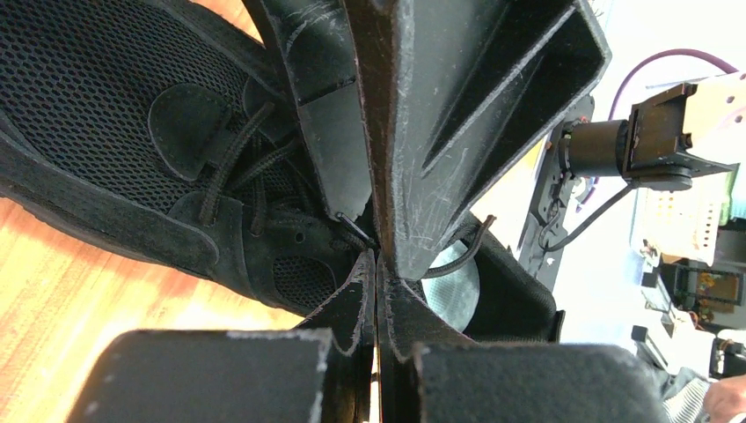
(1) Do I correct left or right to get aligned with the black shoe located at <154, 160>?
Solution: left
